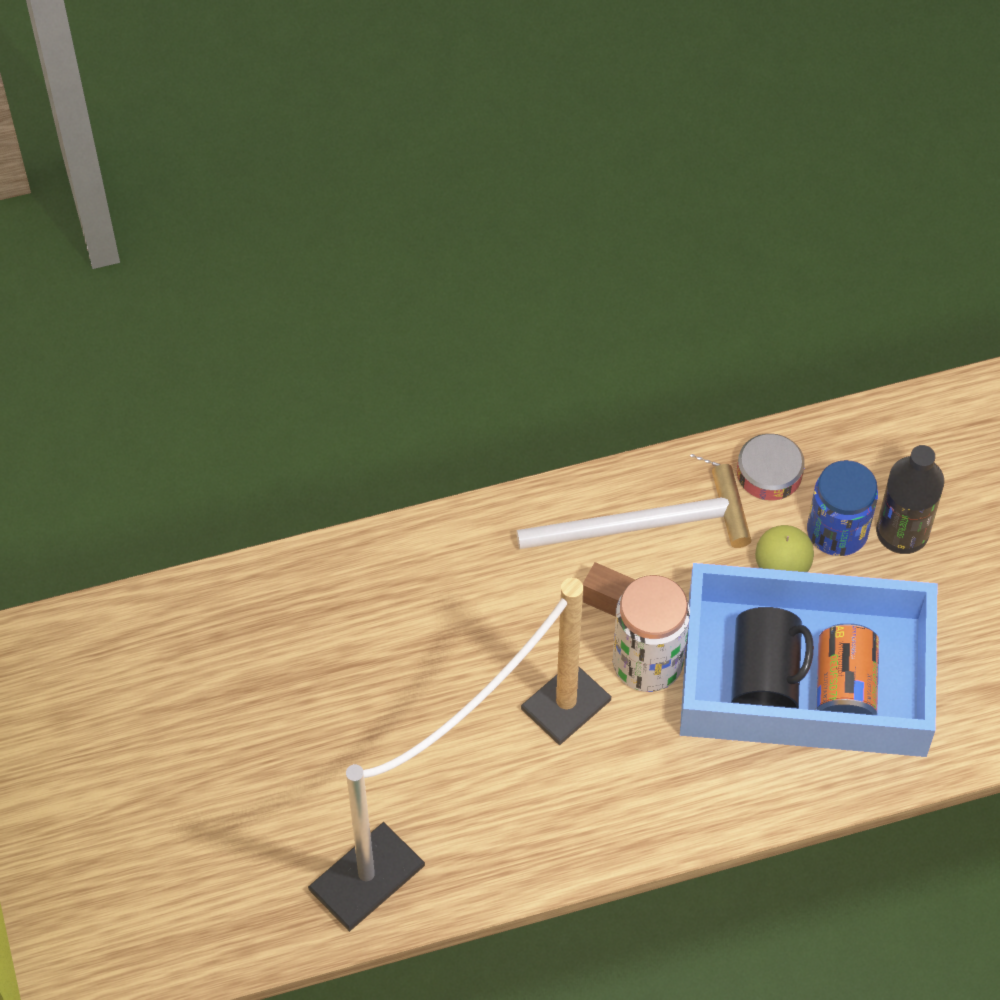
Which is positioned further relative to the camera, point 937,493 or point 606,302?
point 606,302

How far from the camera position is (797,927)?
12.805 feet

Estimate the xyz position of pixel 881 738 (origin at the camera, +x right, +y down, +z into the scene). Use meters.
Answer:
(0.458, 0.286, 3.111)

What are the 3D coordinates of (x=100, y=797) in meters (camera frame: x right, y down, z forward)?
(-0.480, 0.358, 3.116)

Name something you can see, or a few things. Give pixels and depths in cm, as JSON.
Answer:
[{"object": "hammer", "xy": [653, 518], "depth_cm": 328.6}, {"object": "bottle", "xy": [910, 502], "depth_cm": 317.8}]

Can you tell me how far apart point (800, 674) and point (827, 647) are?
7.2 cm

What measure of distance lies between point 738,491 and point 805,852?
0.866 meters

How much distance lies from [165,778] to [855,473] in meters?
0.925

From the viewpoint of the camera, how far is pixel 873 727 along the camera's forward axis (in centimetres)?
308.8

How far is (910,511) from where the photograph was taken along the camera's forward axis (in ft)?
10.483

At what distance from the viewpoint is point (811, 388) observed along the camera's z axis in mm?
4392

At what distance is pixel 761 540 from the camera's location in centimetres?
323.7

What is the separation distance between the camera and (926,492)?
3.170 meters

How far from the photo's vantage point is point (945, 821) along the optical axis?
3.990 m

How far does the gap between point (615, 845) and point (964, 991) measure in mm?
998

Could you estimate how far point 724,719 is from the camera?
3.108 meters

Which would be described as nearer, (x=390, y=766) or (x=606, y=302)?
(x=390, y=766)
